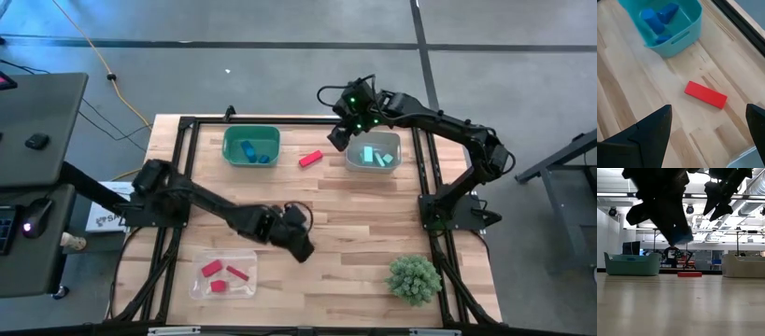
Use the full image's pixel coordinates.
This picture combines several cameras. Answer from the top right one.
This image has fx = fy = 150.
1. How far must the jaws travel forward to reach the level of the red bar seen at (705, 94)? Answer in inches. Tell me briefly.
7.8 inches along the approach axis.
